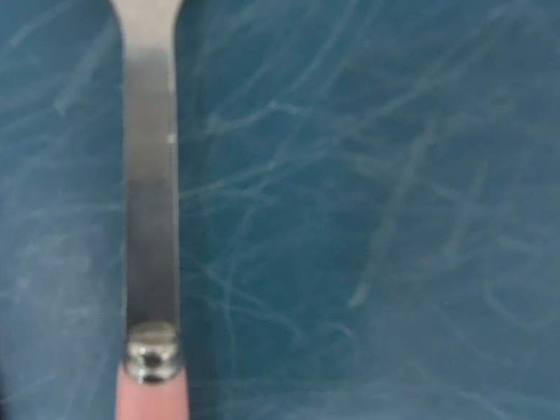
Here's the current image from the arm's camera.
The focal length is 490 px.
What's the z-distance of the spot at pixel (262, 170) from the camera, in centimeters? I'd estimate 6.8 cm.
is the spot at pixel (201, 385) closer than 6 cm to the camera no
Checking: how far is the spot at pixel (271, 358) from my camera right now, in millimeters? The spot at pixel (271, 358) sits about 81 mm away.
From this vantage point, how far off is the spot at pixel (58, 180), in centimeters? Around 6.5 cm.
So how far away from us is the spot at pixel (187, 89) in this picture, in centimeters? I'd say 6.2 cm.
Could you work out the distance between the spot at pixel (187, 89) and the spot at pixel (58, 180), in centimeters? Estimated: 2.2 cm.
